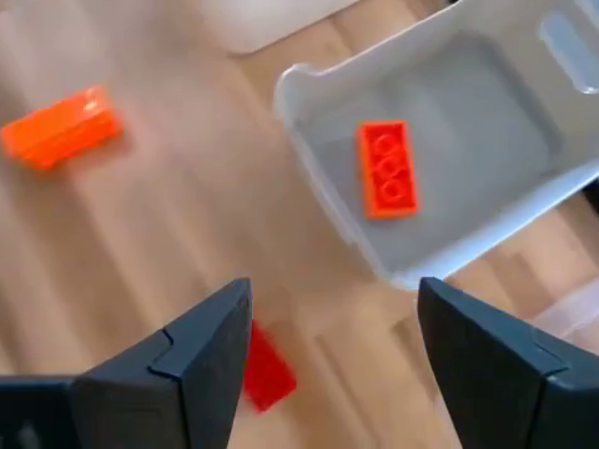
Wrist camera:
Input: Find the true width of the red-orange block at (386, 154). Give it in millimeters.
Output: 36 mm
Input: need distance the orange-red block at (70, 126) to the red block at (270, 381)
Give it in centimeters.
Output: 20.5 cm
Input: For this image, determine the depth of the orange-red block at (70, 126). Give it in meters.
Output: 0.255 m
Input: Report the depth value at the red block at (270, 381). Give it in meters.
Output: 0.250 m
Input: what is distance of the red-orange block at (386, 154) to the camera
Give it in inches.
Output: 10.8 in
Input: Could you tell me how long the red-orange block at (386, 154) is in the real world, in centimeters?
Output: 6.6 cm
